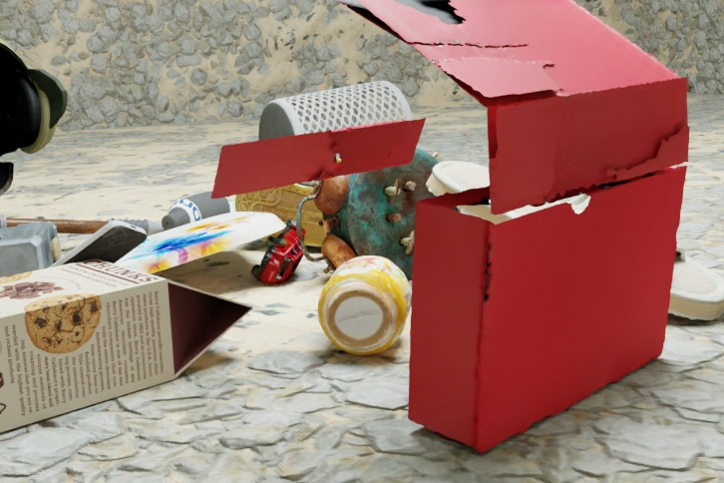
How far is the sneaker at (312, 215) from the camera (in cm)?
99.2
